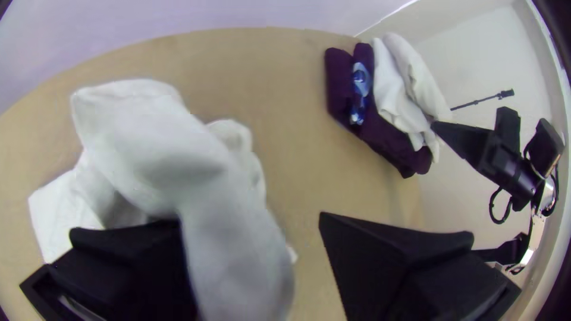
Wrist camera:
In this photo, of point (376, 24) and point (177, 277), the one closer to the camera is point (177, 277).
From the viewpoint of this photo, point (262, 144) is 29.3 centimetres away.
The photo places point (170, 266) at a depth of 6.1 centimetres.
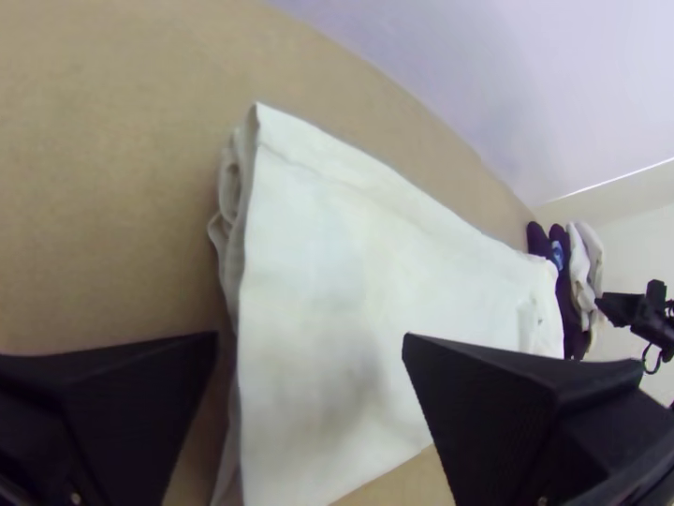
In this photo, of point (452, 360) and point (564, 123), the one closer to the camera is point (452, 360).
From the viewpoint of this photo, point (380, 126) is 26.7 centimetres away.
The photo places point (247, 61) at a depth of 17.2 centimetres.
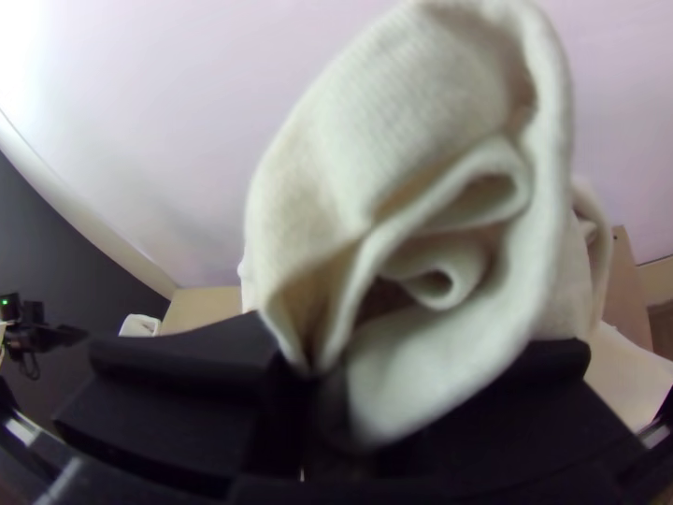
In this photo, of point (145, 180) and point (239, 61), the one closer to the camera is point (239, 61).
From the viewpoint of this photo, point (160, 212) is 86.0 centimetres away.
The photo places point (93, 102) at a depth of 53.5 centimetres.
